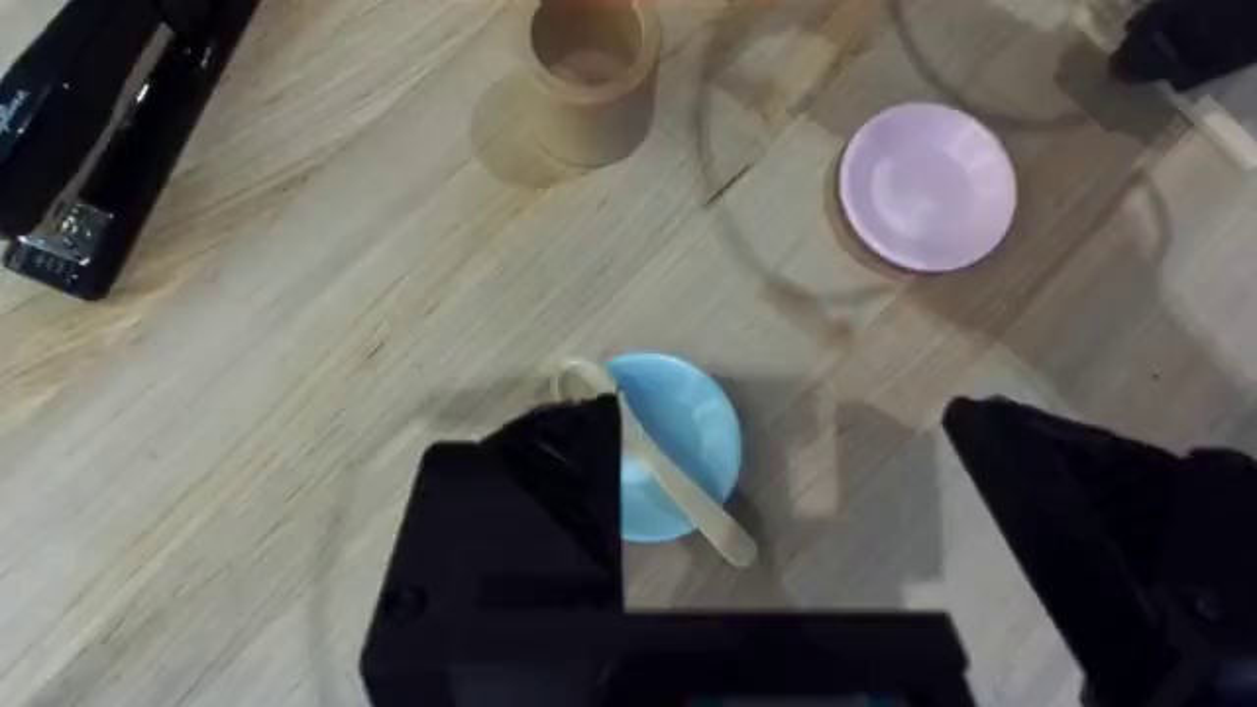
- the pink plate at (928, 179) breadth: 8 cm
